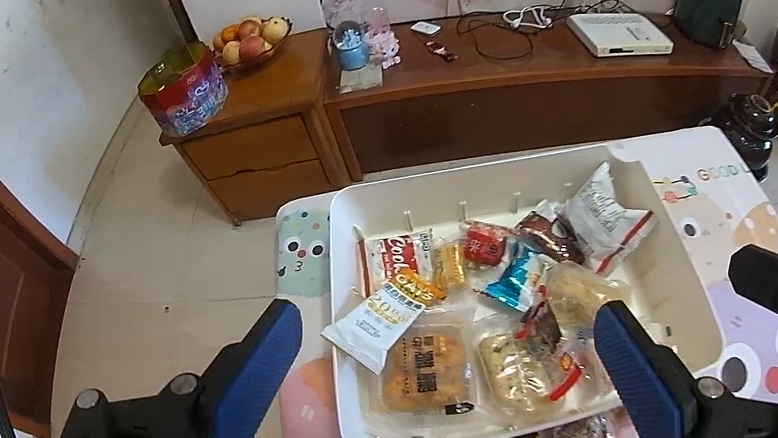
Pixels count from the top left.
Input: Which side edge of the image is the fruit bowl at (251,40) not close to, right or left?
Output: right
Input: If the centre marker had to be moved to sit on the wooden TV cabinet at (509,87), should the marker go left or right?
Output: right
